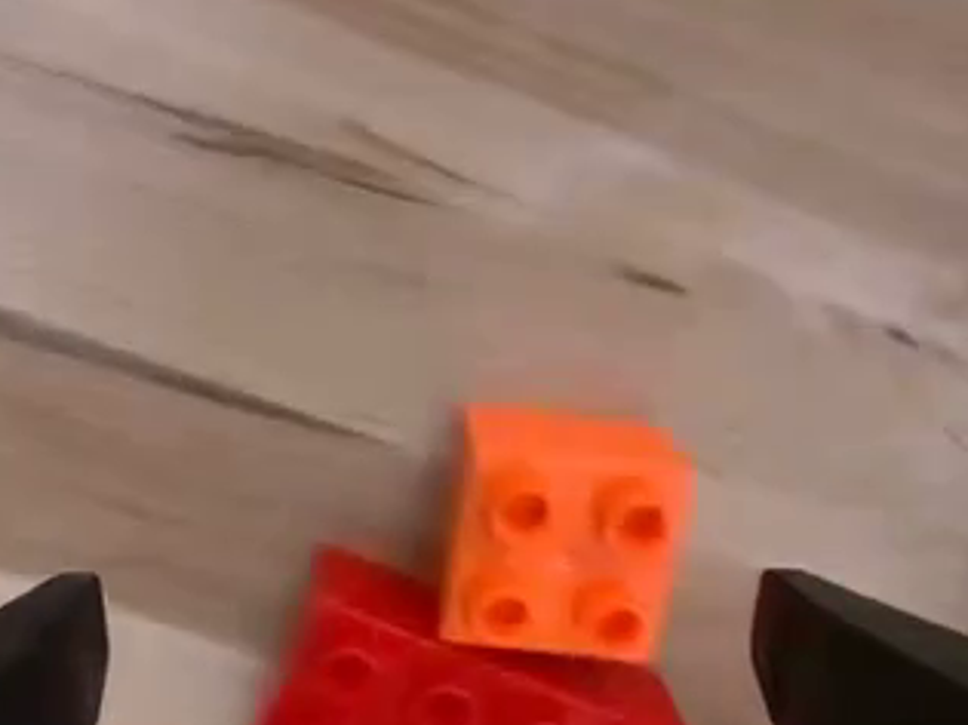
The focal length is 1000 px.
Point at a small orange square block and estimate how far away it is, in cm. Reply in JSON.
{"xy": [570, 520], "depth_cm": 14.4}
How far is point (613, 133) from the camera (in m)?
0.15
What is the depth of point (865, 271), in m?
0.15
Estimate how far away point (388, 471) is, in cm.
16.5
